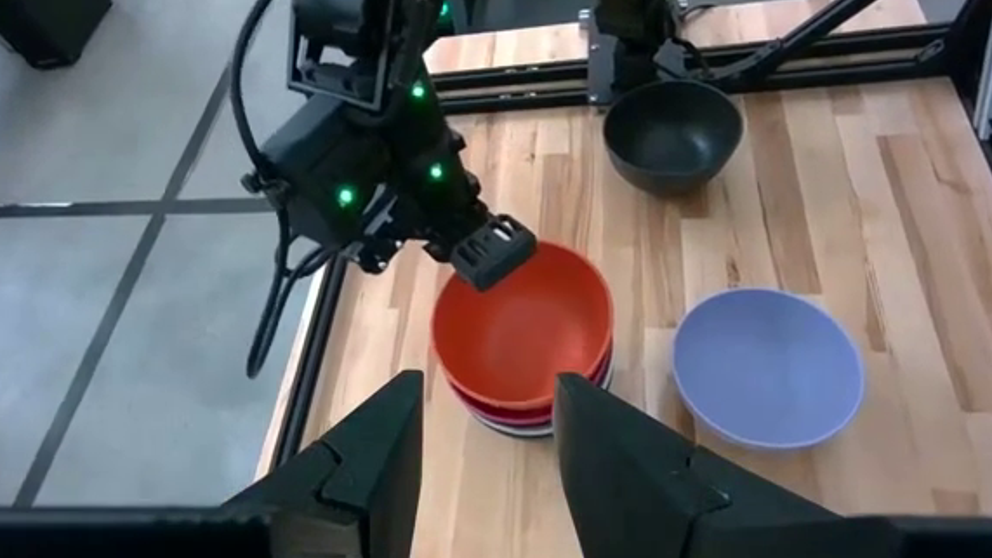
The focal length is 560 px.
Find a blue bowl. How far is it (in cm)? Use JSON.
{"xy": [768, 365], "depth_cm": 53.0}
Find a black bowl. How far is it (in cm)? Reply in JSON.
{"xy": [673, 131], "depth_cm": 69.2}
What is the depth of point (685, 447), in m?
0.07
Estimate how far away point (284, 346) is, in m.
1.79
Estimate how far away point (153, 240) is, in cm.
220.4
